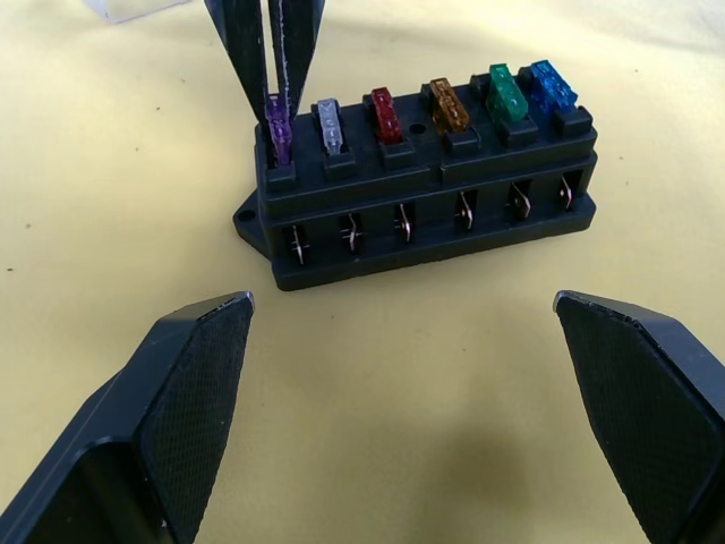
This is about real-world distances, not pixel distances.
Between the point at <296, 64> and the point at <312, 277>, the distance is 6 cm.
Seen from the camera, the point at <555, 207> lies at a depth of 14 cm.
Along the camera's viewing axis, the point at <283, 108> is 12 cm out.
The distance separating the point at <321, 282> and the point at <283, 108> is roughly 5 cm.
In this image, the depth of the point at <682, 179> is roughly 15 cm.
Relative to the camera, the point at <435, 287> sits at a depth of 13 cm.
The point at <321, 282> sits 13 cm from the camera.
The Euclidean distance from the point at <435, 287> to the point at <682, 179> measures 10 cm.
